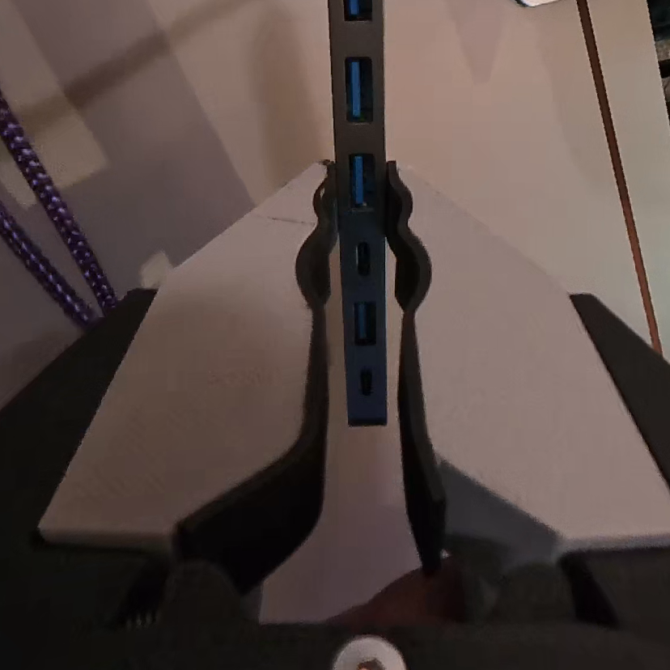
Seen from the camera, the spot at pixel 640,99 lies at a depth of 45.8 centimeters.
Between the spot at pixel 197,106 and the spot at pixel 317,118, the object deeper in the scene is the spot at pixel 317,118.
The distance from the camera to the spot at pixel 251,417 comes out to 7.9 centimeters.
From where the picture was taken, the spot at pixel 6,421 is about 7.9 centimeters away.
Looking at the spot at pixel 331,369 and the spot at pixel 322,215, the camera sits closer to the spot at pixel 322,215.
